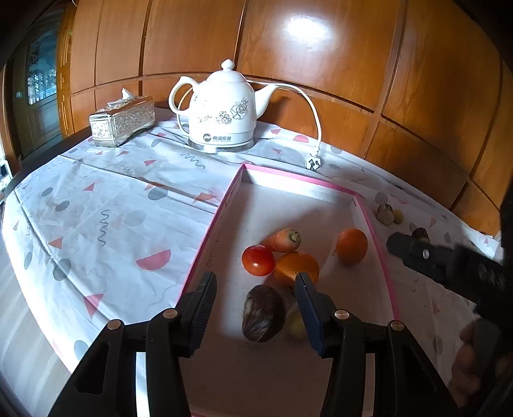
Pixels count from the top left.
Shifting the loose round orange at (351, 245) which way, left or right in the camera view, would widen the horizontal gap between it and the red tomato at (258, 260)? Answer: Right
If x were measured rightward from the left edge, which of the loose round orange at (351, 245) and the image centre would have the higher x, the centre or the object? Answer: The object
